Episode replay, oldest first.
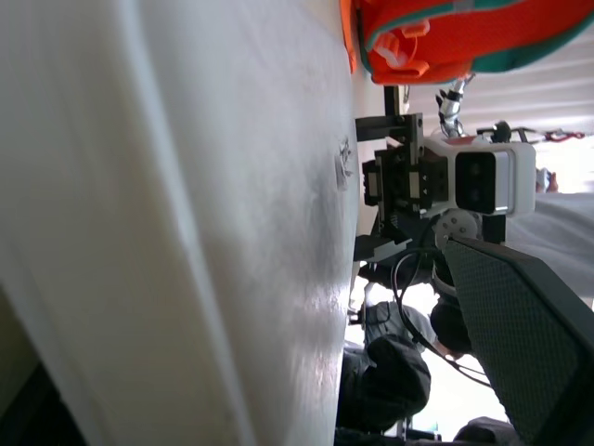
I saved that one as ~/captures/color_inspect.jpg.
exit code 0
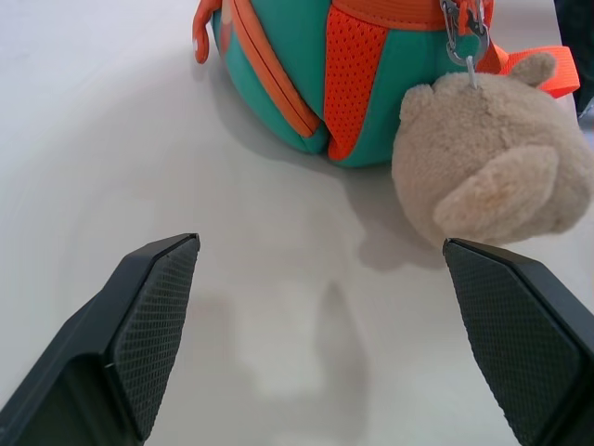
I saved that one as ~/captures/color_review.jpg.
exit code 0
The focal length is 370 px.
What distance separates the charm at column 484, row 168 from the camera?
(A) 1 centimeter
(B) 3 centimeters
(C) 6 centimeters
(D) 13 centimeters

D

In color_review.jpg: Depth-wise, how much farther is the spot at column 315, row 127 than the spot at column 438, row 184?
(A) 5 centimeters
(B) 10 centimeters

A

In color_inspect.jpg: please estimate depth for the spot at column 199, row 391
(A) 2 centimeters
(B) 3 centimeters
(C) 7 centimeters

C

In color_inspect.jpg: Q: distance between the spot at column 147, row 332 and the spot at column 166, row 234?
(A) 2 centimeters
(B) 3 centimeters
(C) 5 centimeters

A

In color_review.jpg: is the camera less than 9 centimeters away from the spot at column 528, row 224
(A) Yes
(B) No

B

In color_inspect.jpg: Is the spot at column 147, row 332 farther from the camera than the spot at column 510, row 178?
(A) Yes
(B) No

B

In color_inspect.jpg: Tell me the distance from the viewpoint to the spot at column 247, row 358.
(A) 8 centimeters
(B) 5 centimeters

A

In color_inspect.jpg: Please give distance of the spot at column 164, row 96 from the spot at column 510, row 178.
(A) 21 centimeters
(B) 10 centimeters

A

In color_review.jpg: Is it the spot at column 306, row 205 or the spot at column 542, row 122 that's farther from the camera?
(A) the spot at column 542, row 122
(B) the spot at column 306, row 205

B

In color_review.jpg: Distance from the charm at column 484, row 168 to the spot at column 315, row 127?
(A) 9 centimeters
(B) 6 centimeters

A

